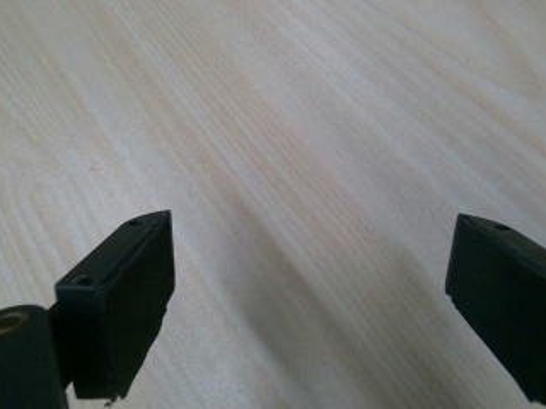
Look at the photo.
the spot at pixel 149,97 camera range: 14.9 cm
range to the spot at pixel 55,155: 15.0 cm
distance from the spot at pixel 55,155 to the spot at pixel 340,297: 12.4 cm
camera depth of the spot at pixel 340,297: 12.2 cm
